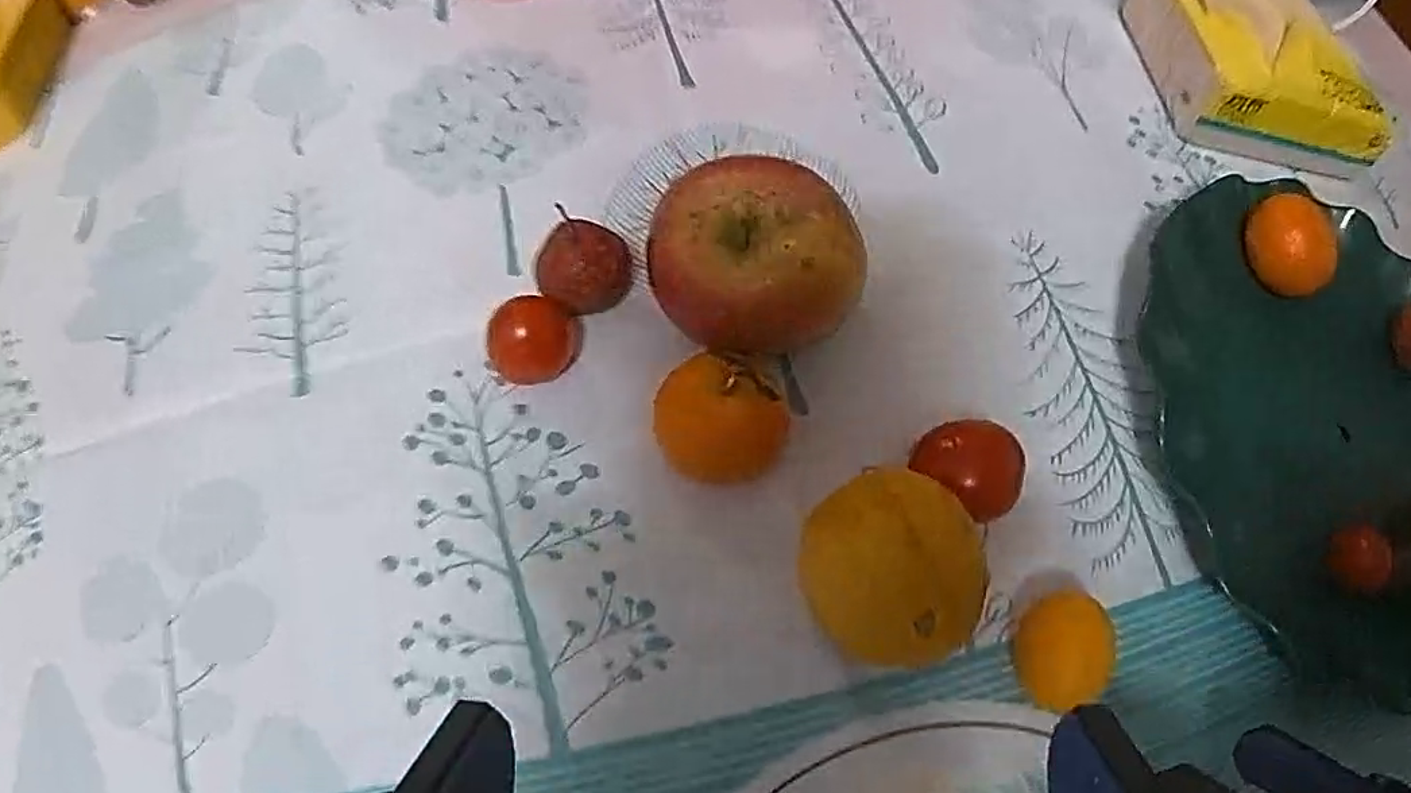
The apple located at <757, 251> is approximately 6.4 cm in width.
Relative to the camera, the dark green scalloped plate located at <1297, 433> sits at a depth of 29.2 cm.
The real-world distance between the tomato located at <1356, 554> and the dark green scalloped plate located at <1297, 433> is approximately 6.0 cm.
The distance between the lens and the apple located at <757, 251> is 22.8 cm.
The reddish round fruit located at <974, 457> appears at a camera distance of 24.5 cm.
